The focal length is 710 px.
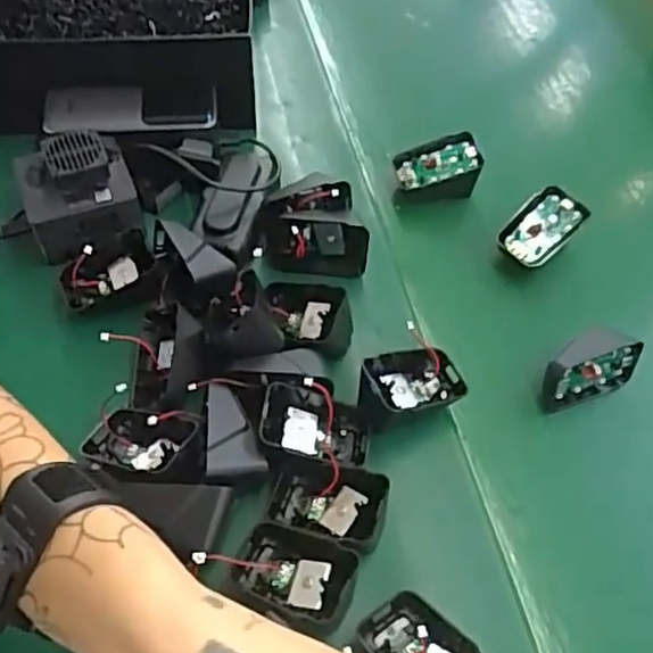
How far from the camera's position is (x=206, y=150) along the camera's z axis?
1.859 feet

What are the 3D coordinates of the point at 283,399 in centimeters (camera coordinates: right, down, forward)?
(-2.7, 4.8, 43.7)

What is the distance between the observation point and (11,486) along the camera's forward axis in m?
0.288

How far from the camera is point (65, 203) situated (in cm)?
51.8

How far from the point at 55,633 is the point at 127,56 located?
1.463 ft

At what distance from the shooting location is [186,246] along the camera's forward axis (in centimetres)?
50.0

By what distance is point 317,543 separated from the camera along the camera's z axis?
39.0 cm

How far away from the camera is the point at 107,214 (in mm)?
519

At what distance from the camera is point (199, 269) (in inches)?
19.40

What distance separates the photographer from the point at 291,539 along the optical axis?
0.396 meters

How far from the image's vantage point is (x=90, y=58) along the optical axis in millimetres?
570

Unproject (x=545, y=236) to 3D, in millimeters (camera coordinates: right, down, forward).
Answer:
(170, -67, 562)

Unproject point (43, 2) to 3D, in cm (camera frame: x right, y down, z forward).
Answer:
(-25.5, -28.6, 67.1)
